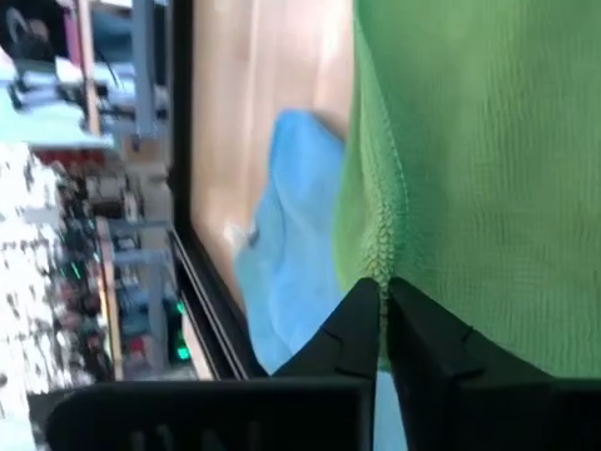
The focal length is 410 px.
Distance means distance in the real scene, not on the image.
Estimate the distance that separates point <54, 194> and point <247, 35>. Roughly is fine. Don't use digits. three hundred eighty-four centimetres
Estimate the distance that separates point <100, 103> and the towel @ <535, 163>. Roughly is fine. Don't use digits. three hundred twenty-five centimetres
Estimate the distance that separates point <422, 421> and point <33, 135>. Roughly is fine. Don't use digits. three hundred ninety-four centimetres
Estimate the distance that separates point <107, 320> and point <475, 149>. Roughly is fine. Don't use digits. three hundred forty-six centimetres
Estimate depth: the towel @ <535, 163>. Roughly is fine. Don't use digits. ten centimetres
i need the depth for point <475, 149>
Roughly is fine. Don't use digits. twelve centimetres
